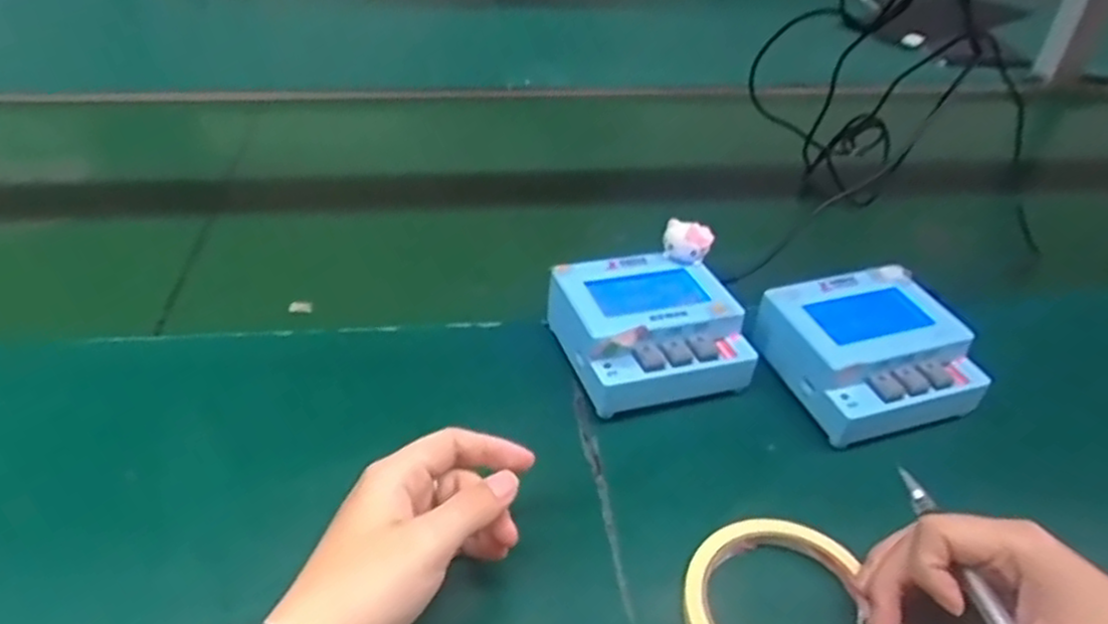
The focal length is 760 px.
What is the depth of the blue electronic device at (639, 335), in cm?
46.9
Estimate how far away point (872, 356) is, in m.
0.439
